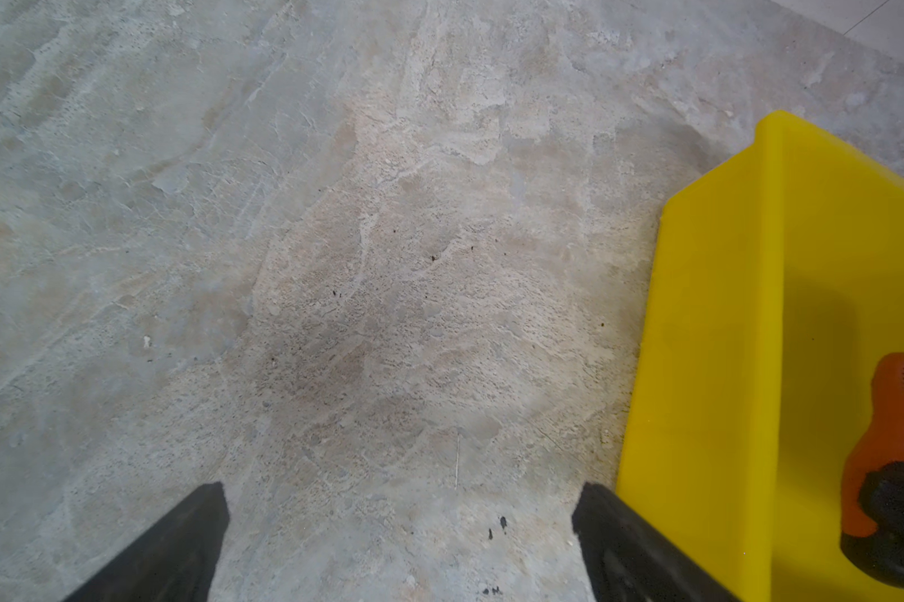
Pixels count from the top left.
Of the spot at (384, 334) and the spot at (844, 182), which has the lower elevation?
The spot at (384, 334) is lower.
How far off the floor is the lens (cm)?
The camera is at 19.2 centimeters.
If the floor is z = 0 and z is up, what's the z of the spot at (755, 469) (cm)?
Its height is 7.0 centimeters.
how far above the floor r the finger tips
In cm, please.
The tips are 8.9 centimeters up.
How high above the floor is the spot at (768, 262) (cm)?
It's 7.1 centimeters up.
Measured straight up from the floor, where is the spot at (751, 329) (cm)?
Its height is 6.8 centimeters.
